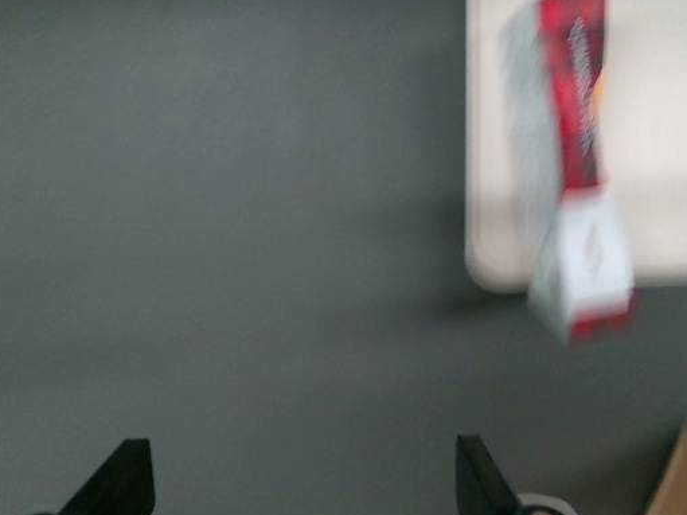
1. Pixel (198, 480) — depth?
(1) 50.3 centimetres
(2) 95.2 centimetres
(1)
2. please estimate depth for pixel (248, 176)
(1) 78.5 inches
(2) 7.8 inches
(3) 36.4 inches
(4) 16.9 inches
(4)
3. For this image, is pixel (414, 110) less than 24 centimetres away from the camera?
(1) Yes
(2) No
(2)
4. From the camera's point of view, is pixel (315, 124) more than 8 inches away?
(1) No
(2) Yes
(2)
